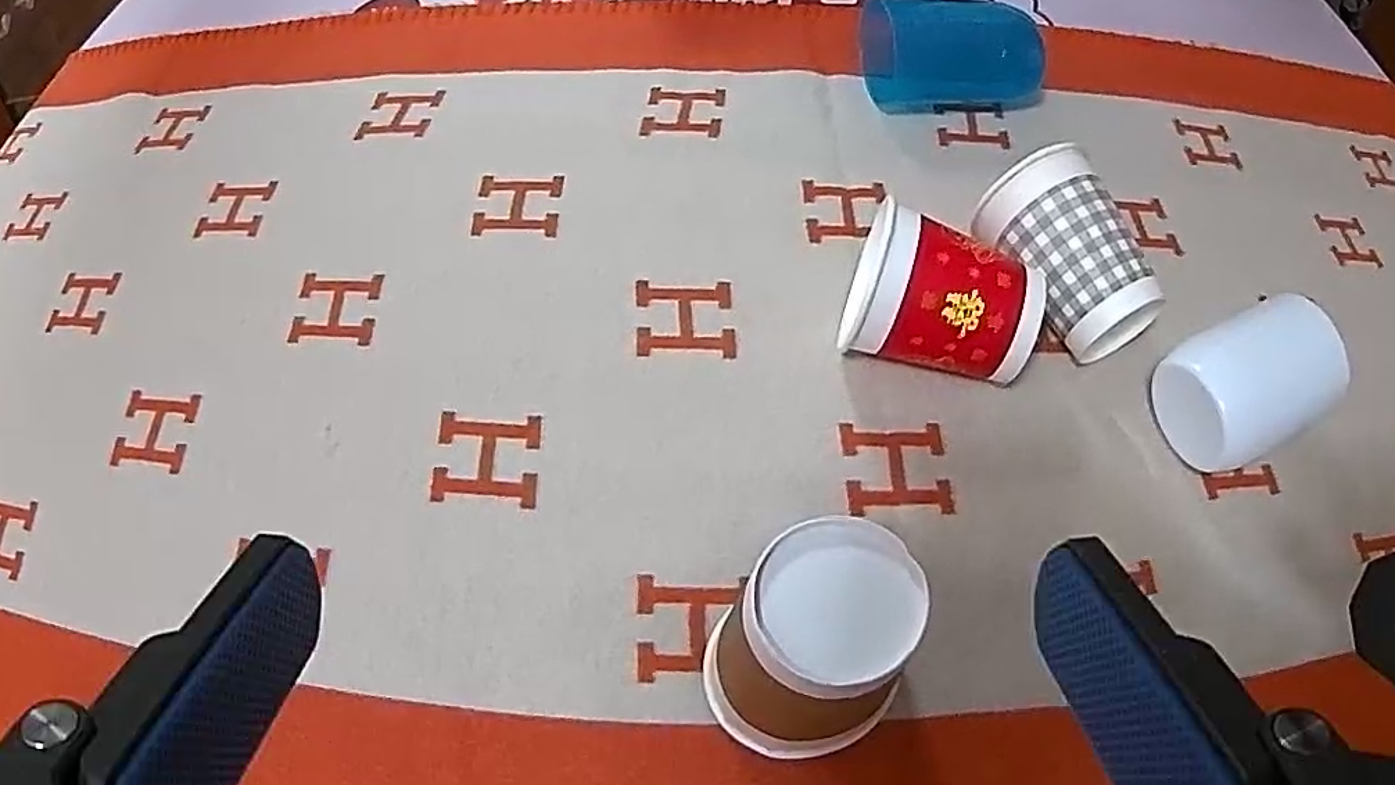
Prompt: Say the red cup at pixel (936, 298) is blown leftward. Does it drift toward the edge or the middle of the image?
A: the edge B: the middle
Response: B

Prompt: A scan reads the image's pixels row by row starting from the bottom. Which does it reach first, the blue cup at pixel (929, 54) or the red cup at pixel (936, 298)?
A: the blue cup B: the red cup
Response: B

